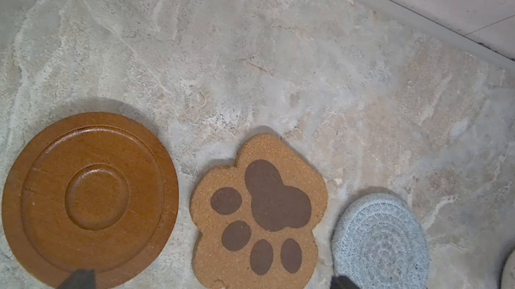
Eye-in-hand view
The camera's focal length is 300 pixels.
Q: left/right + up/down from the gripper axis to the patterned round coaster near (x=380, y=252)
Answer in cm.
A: 14.8 centimetres right / 14.3 centimetres down
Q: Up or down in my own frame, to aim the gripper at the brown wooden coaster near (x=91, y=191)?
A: down
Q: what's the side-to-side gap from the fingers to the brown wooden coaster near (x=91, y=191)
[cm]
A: 8.4 centimetres left
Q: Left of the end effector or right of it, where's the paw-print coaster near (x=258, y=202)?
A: right
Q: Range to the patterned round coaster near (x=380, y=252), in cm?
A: ~26.9 centimetres
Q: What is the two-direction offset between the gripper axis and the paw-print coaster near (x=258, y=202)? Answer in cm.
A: 3.4 centimetres right / 8.4 centimetres down
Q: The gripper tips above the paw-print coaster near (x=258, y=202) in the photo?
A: no
